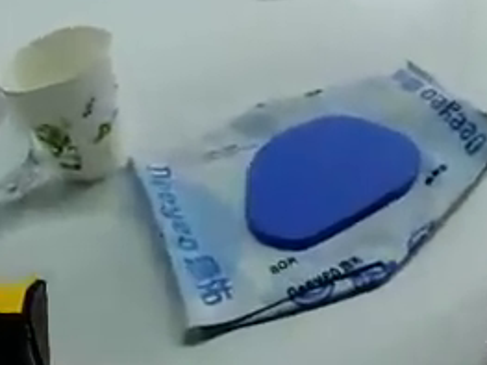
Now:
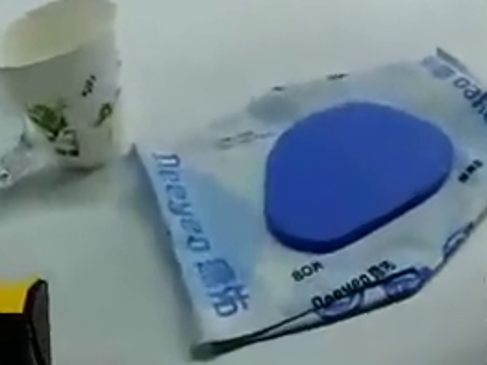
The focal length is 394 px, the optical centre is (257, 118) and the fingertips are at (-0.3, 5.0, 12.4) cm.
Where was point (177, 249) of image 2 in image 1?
[169, 249]
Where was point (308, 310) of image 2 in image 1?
[284, 298]
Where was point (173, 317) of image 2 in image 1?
[164, 309]
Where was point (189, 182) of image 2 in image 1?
[179, 190]
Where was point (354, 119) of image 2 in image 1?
[329, 131]
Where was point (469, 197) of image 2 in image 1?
[433, 198]
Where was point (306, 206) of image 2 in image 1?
[284, 209]
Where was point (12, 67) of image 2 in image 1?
[20, 91]
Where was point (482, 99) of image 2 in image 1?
[448, 108]
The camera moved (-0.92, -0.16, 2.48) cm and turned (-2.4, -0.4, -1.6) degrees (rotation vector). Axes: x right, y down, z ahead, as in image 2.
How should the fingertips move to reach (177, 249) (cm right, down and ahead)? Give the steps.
Same point in image 1: (169, 249)
Lens distortion: small
Without the rotation = (169, 249) rotated by (2.4, 0.4, 1.6) degrees = (170, 228)
Shift in y = 228 - 249 = -21 px
Pixels from centre = 228 - 118 = 110 px
Depth = (focal length * move down - pixels from centre * move ahead) / shift = (394 * (-0.16) - 110 * 2.48) / (-21) = (-63.04 - 272.8) / (-21) = -335.84 / (-21) = 16.0 cm
Right of the camera: about -3.4 cm
Down from the camera: about 5.6 cm
From the fingertips = (right, down, depth) - fingertips = (-3.4, 5.6, 16.0) - (-0.3, 5.0, 12.4) = (-3.1, 0.6, 3.6) cm
Between the fingers? no
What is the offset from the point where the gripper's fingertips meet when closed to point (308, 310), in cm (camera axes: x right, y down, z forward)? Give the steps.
Same point in image 1: (284, 298)
Lens distortion: large, but it has little effect on this depth
Without the rotation = (284, 298) rotated by (2.4, 0.4, 1.6) degrees = (282, 279)
Shift in y = 279 - 310 = -31 px
Pixels from centre = 279 - 118 = 161 px
Depth = (focal length * move down - pixels from centre * move ahead) / shift = (394 * (-0.16) - 161 * 2.48) / (-31) = (-63.04 - 399.28) / (-31) = -462.32 / (-31) = 14.9 cm
Right of the camera: about 2.1 cm
Down from the camera: about 8.0 cm
From the fingertips = (right, down, depth) - fingertips = (2.1, 8.0, 14.9) - (-0.3, 5.0, 12.4) = (2.4, 3.0, 2.5) cm
Between the fingers? no
